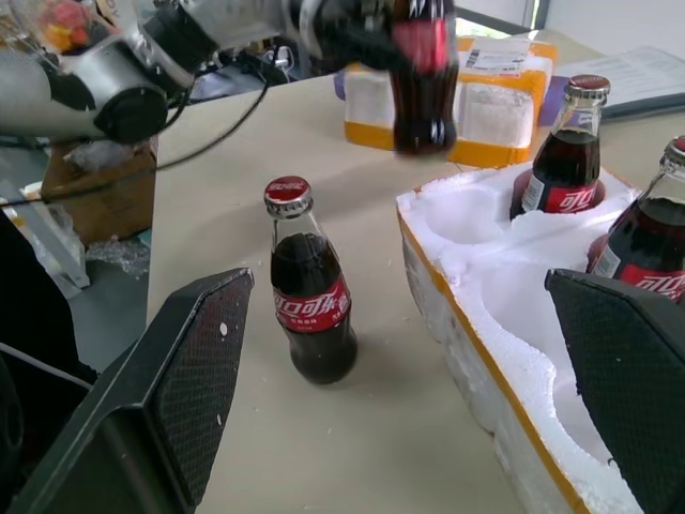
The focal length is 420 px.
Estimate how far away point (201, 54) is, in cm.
35.7
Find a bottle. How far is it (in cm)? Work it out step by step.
Position in the image: (313, 300)
Edges: (272, 285), (341, 274)
Apparent size = √((341 - 272)² + (285 - 274)²) = 70 px
Physical size ≈ 4.8 cm
Distance = focal length × physical size / apparent size = 420 × 4.8 / 70 = 28.8 cm
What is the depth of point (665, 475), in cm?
6.4
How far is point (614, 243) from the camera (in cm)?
25.9
